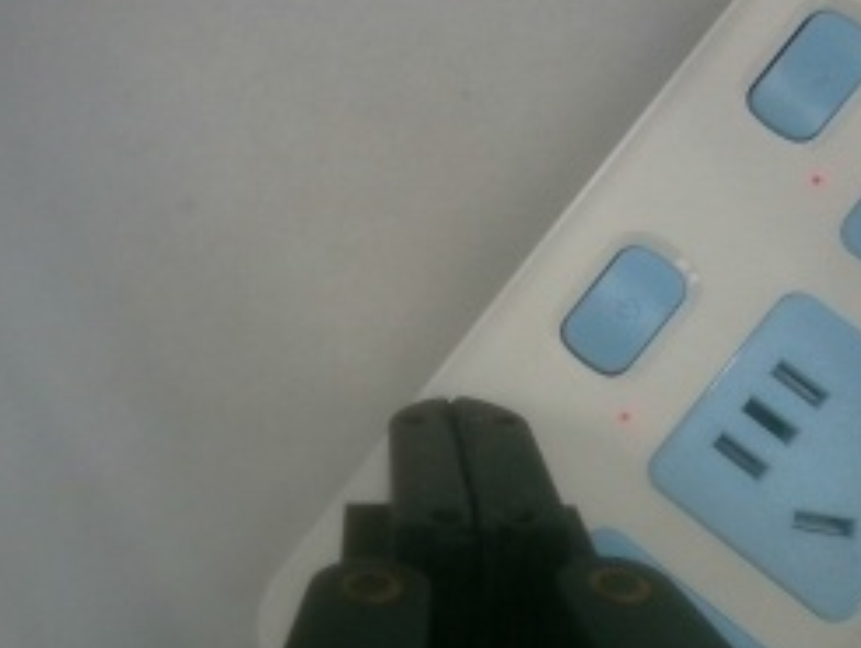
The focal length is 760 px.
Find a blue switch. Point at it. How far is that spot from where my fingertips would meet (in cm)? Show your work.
Where the fingertips would meet: at (443, 453), depth ~ 11.2 cm
Blue switch: at (824, 61), depth ~ 10.5 cm
Forward = object depth - fingertip depth = 10.5 - 11.2 = -0.7 cm
Right of the fingertips ~ 5.3 cm
Down from the fingertips ~ -5.5 cm
Straight-line distance = sqrt(forward**2 + right**2 + down**2) = sqrt((-0.7)**2 + 5.3**2 + (-5.5)**2) = 7.7 cm
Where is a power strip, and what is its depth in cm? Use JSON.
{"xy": [799, 331], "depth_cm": 10.5}
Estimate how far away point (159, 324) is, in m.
0.146
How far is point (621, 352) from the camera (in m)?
0.107
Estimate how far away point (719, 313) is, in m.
0.106
